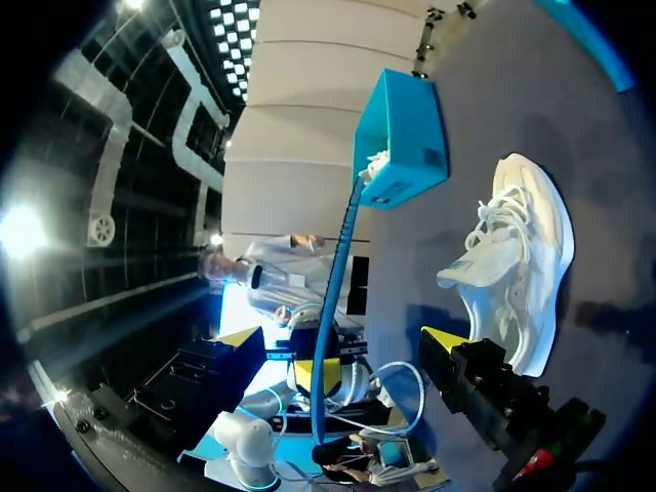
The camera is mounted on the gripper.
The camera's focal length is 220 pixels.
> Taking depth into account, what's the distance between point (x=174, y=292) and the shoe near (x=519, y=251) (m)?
The distance is about 6.182 metres.
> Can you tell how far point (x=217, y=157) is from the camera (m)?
Depth: 5.062 metres.
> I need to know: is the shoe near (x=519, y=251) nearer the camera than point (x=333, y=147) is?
yes
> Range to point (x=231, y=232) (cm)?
184.3 centimetres or so.
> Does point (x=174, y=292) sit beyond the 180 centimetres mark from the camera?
yes
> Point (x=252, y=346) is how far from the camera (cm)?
That's 9.5 centimetres.
